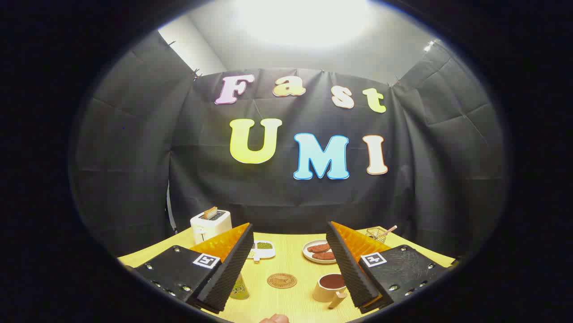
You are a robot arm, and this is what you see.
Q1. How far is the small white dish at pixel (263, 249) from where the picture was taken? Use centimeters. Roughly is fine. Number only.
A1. 50

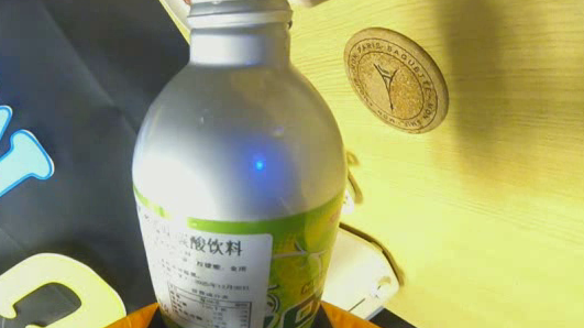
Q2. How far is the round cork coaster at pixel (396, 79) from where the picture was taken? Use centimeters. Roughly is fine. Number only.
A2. 28

